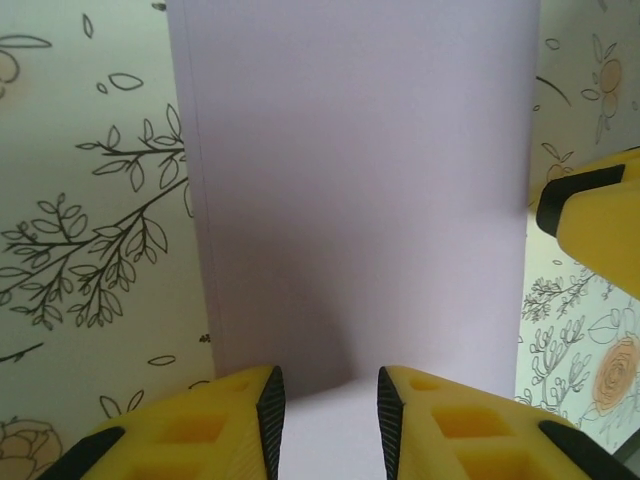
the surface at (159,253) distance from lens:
8 centimeters
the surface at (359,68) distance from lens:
9 centimeters
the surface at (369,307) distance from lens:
11 centimeters
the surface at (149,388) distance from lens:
8 centimeters
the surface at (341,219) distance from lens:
10 centimeters
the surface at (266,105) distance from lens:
8 centimeters
